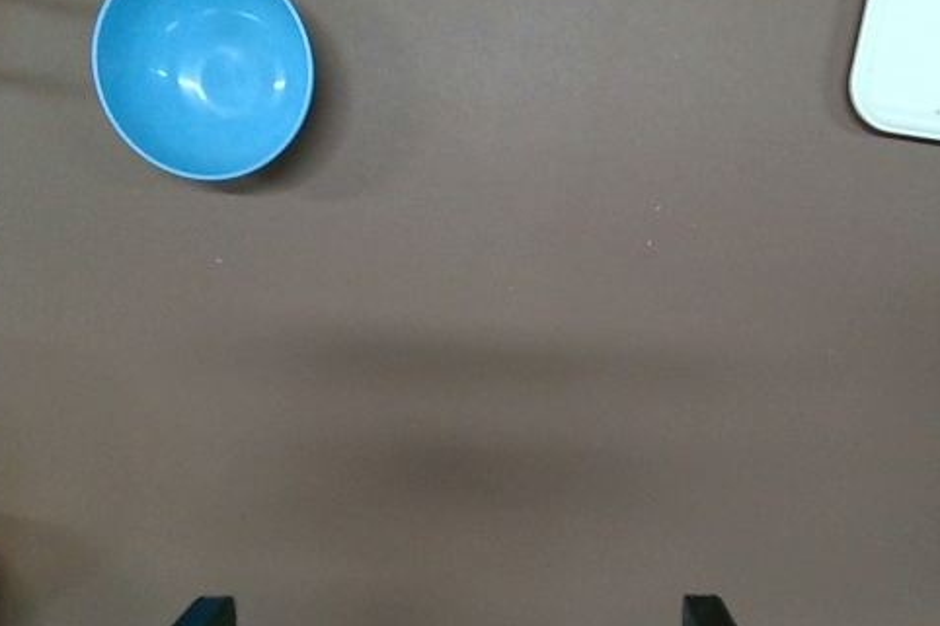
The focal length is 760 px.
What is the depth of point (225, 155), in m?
0.496
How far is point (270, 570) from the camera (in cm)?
57.5
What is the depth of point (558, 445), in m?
0.555
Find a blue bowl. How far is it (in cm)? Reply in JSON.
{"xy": [201, 53], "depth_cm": 49.1}
